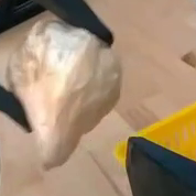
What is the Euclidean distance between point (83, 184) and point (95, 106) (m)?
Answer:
roughly 0.194 m
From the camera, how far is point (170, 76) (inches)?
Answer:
It's about 15.2 in away.
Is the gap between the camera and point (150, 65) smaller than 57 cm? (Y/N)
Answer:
Y
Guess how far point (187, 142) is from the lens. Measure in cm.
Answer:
27.8 cm, roughly.
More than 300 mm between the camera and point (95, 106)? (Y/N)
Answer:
N
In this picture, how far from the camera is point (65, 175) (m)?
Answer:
Approximately 0.321 m.
